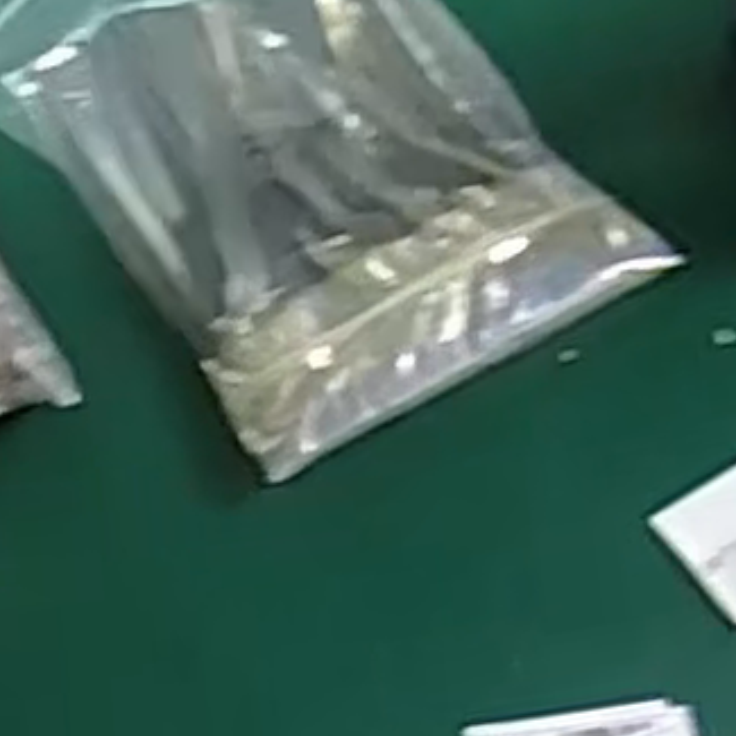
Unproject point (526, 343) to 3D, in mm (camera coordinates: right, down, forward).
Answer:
(51, -8, 552)

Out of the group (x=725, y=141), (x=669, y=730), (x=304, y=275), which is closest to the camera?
(x=669, y=730)

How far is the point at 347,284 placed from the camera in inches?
21.38

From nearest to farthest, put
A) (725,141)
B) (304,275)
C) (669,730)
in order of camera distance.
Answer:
(669,730)
(304,275)
(725,141)

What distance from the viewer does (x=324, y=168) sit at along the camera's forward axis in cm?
57.3

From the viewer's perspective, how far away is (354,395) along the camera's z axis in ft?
1.73

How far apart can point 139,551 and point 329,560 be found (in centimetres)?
5.8

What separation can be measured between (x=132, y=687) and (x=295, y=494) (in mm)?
79

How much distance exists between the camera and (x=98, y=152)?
57.8 centimetres

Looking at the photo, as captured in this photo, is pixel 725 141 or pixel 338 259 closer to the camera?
pixel 338 259

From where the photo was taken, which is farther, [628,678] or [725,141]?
[725,141]

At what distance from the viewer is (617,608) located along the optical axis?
51.6cm

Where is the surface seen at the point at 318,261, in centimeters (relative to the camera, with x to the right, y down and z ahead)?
(-1.6, -3.4, 54.6)

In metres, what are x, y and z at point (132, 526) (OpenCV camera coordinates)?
(-0.072, 0.048, 0.511)

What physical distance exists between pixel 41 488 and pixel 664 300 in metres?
0.21

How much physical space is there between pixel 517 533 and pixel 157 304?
138 mm

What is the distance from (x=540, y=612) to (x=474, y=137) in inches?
6.83

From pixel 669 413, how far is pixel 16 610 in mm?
217

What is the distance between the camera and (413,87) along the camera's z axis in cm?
60.4

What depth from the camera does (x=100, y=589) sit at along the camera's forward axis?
50.0cm

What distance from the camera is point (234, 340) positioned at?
1.749ft

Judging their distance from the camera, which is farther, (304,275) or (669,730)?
(304,275)

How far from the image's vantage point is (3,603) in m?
0.49
